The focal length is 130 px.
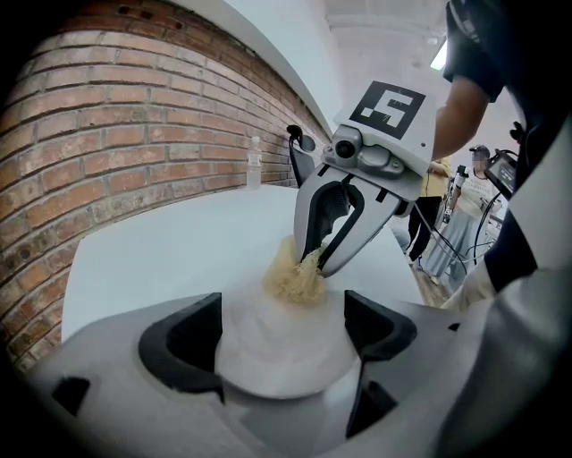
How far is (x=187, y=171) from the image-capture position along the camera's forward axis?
1.236 ft

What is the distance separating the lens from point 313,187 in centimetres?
14.4

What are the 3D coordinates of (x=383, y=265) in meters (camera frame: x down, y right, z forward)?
(0.054, 0.144, 0.171)

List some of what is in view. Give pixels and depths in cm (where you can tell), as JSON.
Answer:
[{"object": "clear bottle", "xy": [255, 164]}, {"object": "brick wall", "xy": [117, 135]}, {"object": "scrubber", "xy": [295, 278], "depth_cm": 12.1}, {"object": "plate", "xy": [281, 353], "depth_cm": 7.7}]

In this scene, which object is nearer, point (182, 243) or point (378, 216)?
point (378, 216)

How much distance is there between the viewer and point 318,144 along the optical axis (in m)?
1.650

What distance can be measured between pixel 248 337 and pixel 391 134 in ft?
0.716

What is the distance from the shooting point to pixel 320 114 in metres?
1.100

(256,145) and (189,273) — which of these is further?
(256,145)

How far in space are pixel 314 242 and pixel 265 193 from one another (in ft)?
1.490

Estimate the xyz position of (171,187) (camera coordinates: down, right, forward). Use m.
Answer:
(-0.131, -0.366, 0.343)

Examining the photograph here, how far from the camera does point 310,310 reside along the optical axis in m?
0.113

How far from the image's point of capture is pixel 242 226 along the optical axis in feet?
0.860

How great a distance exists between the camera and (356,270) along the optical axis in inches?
6.41

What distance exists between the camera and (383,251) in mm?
204

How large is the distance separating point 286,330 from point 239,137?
0.696 metres

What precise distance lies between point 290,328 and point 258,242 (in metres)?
0.141

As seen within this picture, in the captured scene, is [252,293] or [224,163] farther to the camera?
[224,163]
